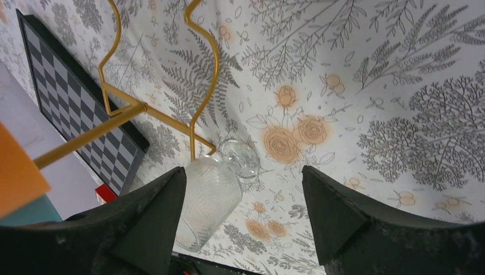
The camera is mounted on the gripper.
<question>If we only count the gripper's forward direction, how far is the floral cloth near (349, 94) from the fingertips (inches)?</question>
<answer>2.7 inches</answer>
<question>Would a 6 inches advance of the TCP along its approach vector fall short of the gold rack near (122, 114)? Yes or no?</question>
<answer>no</answer>
<question>To grab the floral cloth, do I steer left or right?</question>
<answer>right</answer>
<question>How much do the fingers need to go left or right to get in line with the gold rack (inches)?</question>
<answer>left 5.0 inches</answer>
